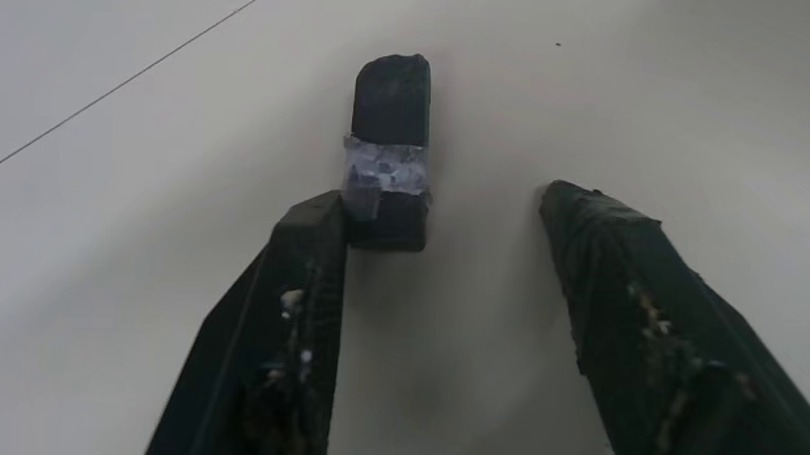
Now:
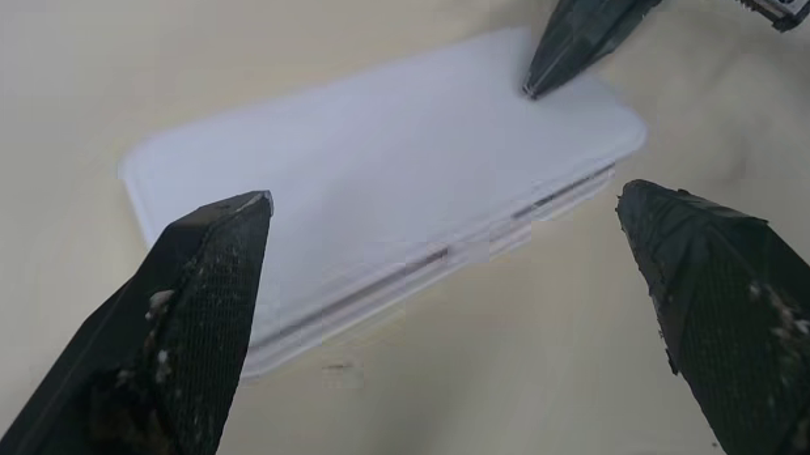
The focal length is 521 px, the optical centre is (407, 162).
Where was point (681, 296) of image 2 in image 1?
on the gripper
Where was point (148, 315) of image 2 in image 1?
on the gripper
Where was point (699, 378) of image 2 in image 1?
on the gripper
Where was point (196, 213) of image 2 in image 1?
on the gripper
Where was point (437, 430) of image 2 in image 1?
out of view
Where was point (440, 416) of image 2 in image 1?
out of view
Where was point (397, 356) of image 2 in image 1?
out of view
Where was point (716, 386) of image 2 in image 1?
on the gripper
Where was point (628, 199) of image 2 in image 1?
on the gripper
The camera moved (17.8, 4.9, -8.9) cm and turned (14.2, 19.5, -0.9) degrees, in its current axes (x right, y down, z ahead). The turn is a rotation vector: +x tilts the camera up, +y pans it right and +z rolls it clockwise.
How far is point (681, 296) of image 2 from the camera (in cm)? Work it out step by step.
In image 1: it moves with the camera, so can't triangulate
Depth ≈ 8.1 cm
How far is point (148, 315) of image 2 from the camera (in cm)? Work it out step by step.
In image 1: it moves with the camera, so can't triangulate
Depth ≈ 6.1 cm
